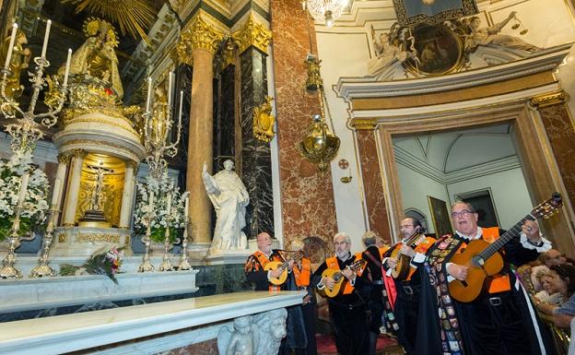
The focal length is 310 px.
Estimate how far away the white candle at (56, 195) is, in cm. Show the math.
Endpoints: (57, 177), (53, 208)
True size: about 37.6 cm
Size in the image = sqrt((57 - 53)^2 + (208 - 177)^2) = 31 px
Depth = focal length * true size / size in the image = 310 * 37.6 / 31 = 376.0 cm
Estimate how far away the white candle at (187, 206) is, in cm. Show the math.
Endpoints: (187, 191), (185, 221)
True size: about 39.3 cm
Size in the image = sqrt((187 - 185)^2 + (221 - 191)^2) = 30 px
Depth = focal length * true size / size in the image = 310 * 39.3 / 30 = 406.1 cm
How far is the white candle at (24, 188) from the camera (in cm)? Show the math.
Endpoints: (27, 172), (20, 207)
True size: about 32.4 cm
Size in the image = sqrt((27 - 20)^2 + (207 - 172)^2) = 36 px
Depth = focal length * true size / size in the image = 310 * 32.4 / 36 = 279.0 cm
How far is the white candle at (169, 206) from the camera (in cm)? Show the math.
Endpoints: (169, 192), (168, 217)
True size: about 32.1 cm
Size in the image = sqrt((169 - 168)^2 + (217 - 192)^2) = 25 px
Depth = focal length * true size / size in the image = 310 * 32.1 / 25 = 398.0 cm
